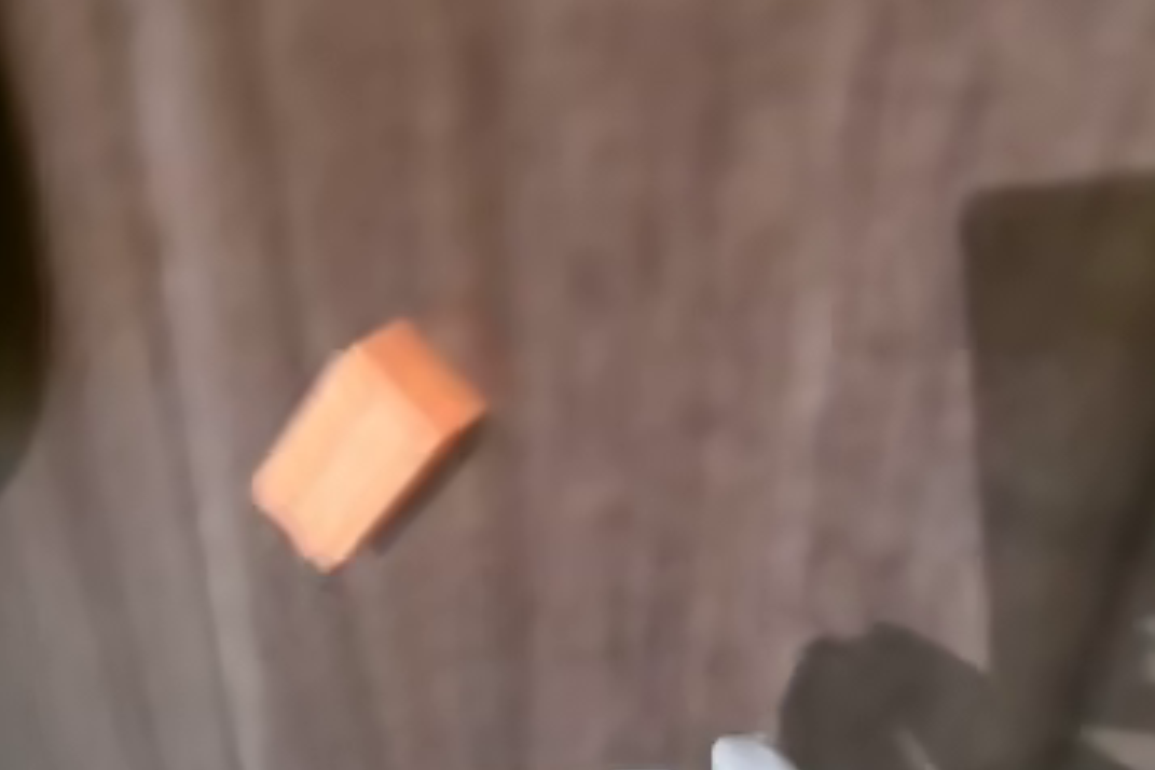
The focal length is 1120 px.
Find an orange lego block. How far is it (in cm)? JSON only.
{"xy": [383, 418], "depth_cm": 14.7}
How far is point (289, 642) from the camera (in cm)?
19.7
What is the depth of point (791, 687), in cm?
14.0
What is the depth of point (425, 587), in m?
0.171
